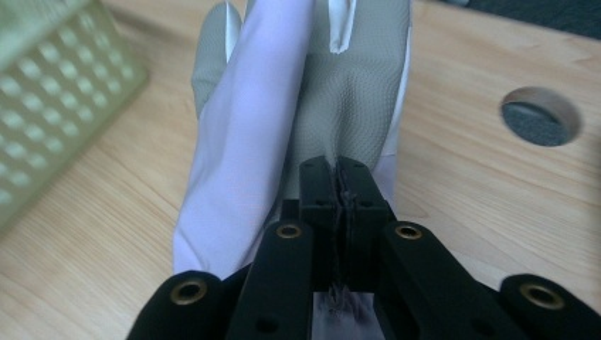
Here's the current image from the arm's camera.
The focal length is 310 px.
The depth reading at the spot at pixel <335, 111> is 121 mm.
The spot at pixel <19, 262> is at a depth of 203 mm.
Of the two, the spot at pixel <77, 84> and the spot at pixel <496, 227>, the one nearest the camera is the spot at pixel <496, 227>.
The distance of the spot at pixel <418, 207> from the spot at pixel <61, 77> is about 246 mm.
